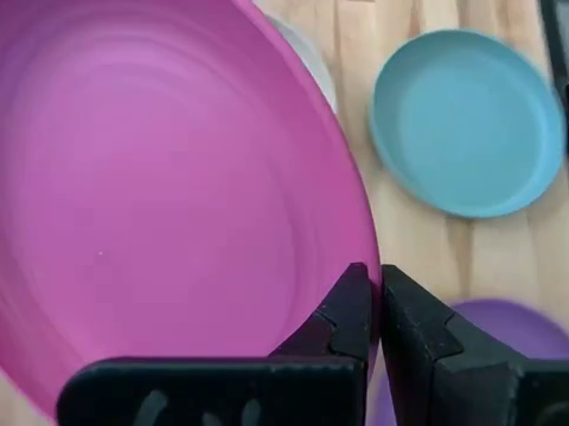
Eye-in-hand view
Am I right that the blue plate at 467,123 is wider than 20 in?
No.
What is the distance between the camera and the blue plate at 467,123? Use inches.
Somewhere near 14.6 in.
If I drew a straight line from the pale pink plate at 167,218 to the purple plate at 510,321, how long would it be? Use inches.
roughly 11.5 in
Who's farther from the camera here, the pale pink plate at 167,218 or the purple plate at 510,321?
It would be the purple plate.
